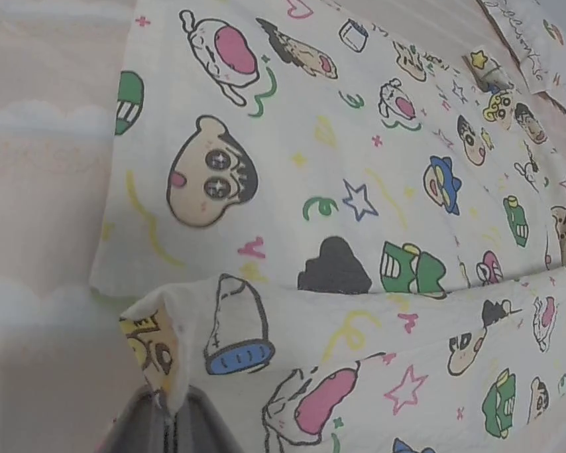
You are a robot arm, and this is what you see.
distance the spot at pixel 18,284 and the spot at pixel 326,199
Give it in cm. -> ~14.3 centimetres
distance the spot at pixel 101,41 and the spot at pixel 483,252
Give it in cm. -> ~28.8 centimetres
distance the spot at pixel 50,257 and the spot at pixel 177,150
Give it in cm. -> ~6.9 centimetres
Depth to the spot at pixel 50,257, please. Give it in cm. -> 10.1 centimetres from the camera.
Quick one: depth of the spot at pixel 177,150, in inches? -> Estimated at 5.5 inches.
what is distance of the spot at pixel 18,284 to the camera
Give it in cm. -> Maybe 9.2 centimetres.
